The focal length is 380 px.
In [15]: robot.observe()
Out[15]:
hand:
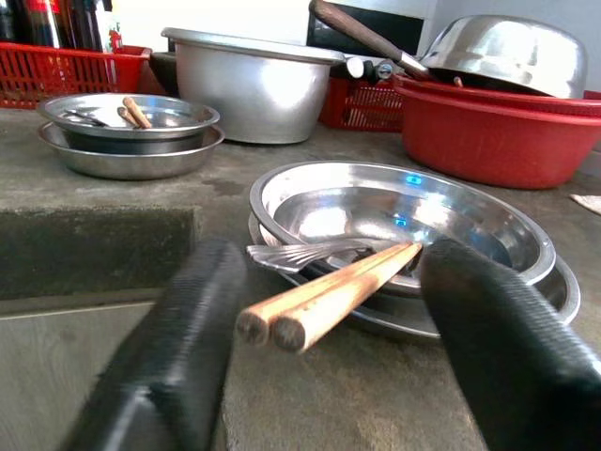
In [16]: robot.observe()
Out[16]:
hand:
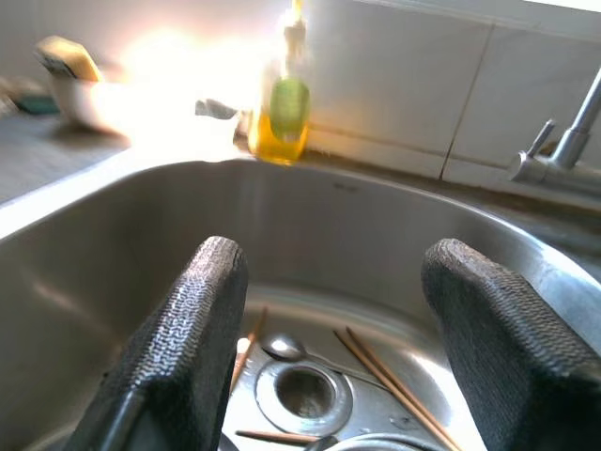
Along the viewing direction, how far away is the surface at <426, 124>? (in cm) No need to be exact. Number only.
47
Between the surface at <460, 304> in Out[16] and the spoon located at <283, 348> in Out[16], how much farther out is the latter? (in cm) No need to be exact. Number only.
38
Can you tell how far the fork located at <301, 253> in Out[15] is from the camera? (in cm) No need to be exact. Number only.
14
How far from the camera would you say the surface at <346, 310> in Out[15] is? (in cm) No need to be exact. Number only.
8
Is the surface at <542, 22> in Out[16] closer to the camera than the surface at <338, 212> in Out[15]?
no
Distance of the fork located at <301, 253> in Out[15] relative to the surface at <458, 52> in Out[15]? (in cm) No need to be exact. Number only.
41
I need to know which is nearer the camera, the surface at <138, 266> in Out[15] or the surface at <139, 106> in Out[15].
surface at <138, 266> in Out[15]
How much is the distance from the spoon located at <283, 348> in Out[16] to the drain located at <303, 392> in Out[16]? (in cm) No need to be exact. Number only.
6
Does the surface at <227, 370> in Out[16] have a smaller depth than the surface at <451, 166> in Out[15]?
yes
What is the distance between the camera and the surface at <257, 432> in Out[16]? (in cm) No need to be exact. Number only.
37
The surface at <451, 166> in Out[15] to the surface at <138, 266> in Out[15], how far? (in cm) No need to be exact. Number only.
36
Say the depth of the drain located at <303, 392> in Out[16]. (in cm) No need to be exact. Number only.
42
